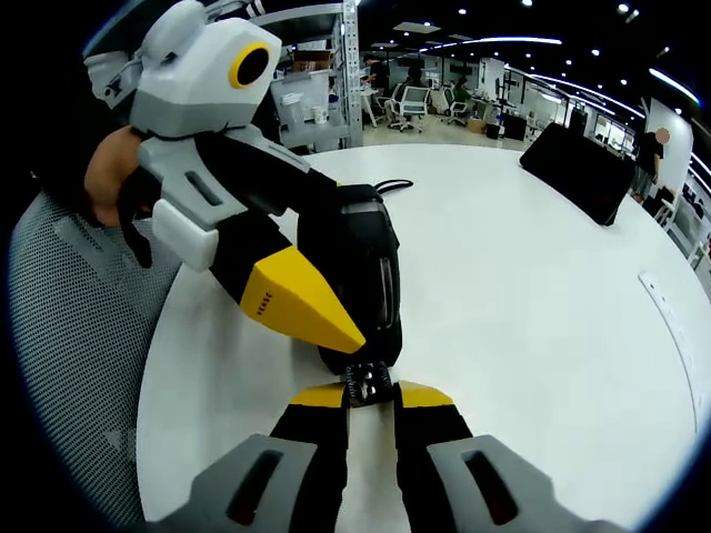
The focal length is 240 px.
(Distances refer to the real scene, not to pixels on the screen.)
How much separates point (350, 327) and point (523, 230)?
0.24 m

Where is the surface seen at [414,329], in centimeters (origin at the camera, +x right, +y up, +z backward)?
(3.4, -3.7, -15.0)

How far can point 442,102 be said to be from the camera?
3582mm

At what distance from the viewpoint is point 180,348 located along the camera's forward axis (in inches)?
5.60

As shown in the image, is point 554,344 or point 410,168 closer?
point 554,344

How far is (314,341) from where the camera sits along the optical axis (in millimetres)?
89

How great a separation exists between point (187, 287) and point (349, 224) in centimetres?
19.9

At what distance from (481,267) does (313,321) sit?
0.525 ft

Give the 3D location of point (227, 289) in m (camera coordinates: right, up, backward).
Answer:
(-0.053, -0.006, -0.081)

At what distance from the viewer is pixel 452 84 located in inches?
141.73

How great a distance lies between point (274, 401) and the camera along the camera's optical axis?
0.390 ft

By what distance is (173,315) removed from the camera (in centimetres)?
16.5

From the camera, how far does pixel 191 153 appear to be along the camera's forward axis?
8.0cm

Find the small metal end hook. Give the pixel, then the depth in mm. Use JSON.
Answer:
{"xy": [367, 381], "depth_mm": 112}

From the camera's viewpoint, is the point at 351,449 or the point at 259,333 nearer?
the point at 351,449

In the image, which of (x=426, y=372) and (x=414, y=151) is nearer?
(x=426, y=372)

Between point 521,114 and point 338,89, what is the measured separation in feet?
15.04

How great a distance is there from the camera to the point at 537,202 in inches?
10.64
